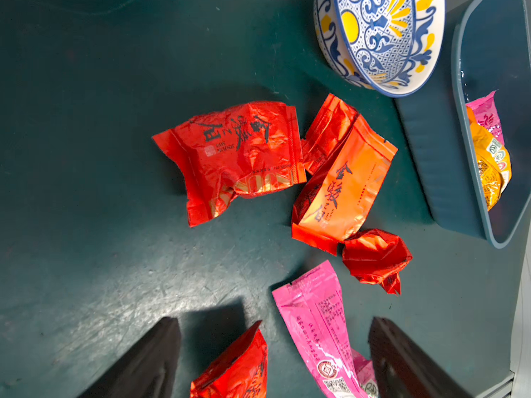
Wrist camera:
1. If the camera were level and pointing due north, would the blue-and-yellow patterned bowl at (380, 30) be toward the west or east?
east
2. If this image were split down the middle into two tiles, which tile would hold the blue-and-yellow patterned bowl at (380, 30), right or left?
right
